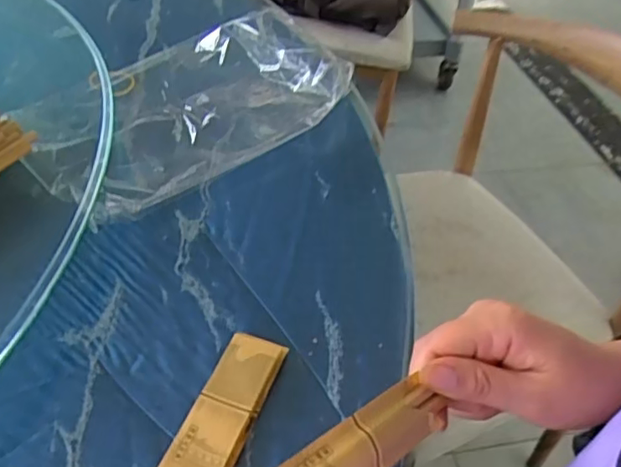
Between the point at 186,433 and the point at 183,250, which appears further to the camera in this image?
the point at 183,250

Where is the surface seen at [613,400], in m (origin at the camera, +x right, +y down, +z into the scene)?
(0.151, 0.083, 0.295)

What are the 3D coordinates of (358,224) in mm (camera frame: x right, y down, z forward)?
(37, -7, 455)

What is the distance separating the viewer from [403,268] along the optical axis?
0.42 m

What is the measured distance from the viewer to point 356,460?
246mm

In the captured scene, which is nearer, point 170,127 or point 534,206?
point 170,127

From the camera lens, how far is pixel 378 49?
4.413 ft

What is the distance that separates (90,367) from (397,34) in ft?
3.85

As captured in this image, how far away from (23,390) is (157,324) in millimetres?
83

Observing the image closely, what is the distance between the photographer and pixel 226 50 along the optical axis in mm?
567

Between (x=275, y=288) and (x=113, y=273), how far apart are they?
4.39 inches

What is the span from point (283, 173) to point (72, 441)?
0.26 meters

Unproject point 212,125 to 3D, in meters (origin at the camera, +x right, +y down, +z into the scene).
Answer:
(-0.087, -0.096, 0.522)

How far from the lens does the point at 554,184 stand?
67.26 inches

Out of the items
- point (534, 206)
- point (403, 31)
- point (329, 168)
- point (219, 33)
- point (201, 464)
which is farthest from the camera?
point (534, 206)

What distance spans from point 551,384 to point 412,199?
2.157 ft

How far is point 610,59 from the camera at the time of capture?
0.79 metres

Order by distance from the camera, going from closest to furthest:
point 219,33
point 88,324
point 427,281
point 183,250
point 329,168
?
point 88,324, point 183,250, point 329,168, point 219,33, point 427,281

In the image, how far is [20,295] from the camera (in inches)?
15.12

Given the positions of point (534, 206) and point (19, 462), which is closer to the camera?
point (19, 462)

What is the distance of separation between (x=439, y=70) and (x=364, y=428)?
1.78 meters

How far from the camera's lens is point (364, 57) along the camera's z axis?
1328 mm

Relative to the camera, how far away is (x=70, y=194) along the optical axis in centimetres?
43.2
